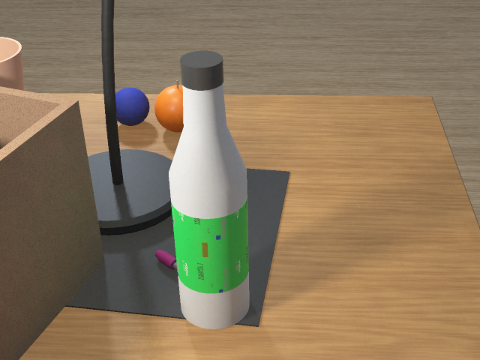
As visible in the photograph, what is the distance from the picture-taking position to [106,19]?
653 millimetres

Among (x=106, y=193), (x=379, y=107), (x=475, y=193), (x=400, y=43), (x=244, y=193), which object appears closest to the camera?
(x=244, y=193)

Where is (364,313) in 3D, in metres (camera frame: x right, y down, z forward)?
(0.107, 0.115, 0.606)

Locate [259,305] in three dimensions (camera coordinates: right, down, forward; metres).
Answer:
(0.017, 0.110, 0.615)

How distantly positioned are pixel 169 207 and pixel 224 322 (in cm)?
16.8

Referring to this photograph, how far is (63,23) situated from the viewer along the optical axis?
318.8 cm

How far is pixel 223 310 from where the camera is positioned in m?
0.582

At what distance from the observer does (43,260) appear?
57.4 centimetres

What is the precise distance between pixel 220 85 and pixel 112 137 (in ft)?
0.829

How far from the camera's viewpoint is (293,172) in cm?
79.6

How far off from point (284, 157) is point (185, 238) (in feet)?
0.986

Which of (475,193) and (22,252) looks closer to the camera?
(22,252)

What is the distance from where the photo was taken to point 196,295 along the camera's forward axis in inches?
22.67

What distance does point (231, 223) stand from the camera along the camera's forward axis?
0.538 metres

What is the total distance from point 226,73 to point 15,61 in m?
1.913

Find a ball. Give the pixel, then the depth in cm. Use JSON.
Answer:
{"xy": [131, 106], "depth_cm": 86.6}

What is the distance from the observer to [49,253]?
580mm

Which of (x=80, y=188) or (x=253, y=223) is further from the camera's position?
(x=253, y=223)
